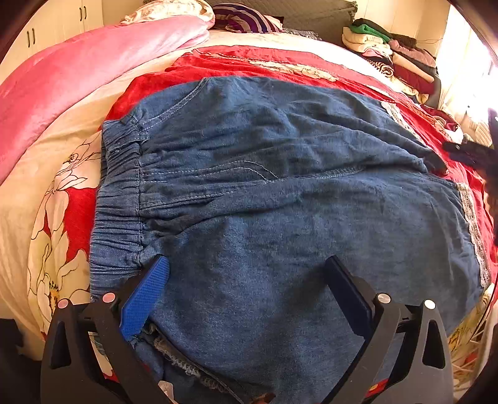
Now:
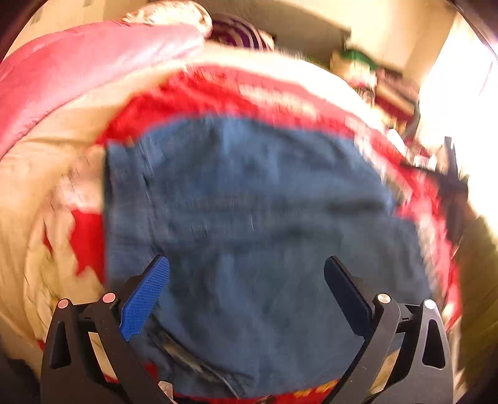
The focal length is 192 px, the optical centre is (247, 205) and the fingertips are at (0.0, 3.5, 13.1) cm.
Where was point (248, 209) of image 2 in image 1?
[259, 171]
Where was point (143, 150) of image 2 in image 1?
[139, 120]
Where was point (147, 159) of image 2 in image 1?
[144, 128]
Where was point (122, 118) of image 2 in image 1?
[123, 99]
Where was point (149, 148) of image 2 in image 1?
[145, 117]
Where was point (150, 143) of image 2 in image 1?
[147, 112]
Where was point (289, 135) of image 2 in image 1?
[304, 92]
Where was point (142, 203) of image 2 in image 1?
[134, 173]
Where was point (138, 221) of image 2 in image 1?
[130, 192]
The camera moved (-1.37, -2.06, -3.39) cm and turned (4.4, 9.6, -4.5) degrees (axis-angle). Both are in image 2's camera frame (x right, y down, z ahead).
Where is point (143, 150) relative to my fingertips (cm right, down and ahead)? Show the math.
Match in image 1: (139, 120)
Lens distortion: too large to triangulate
Estimated depth ≈ 17.3 cm
Right of the camera ≈ -10.9 cm
Down from the camera ≈ -5.8 cm
From the fingertips = (right, down, depth) - fingertips = (-10.9, -5.8, 17.3) - (0.0, 3.5, 13.1) = (-10.9, -9.3, 4.2) cm
Is that point where the fingertips would close? no
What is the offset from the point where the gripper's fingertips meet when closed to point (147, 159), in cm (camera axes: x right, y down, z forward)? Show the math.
Match in image 1: (144, 128)
Lens distortion: too large to triangulate
Estimated depth ≈ 17.3 cm
Right of the camera ≈ -10.2 cm
Down from the camera ≈ -4.7 cm
From the fingertips = (right, down, depth) - fingertips = (-10.2, -4.7, 17.3) - (0.0, 3.5, 13.1) = (-10.2, -8.2, 4.2) cm
Is that point where the fingertips would close? no
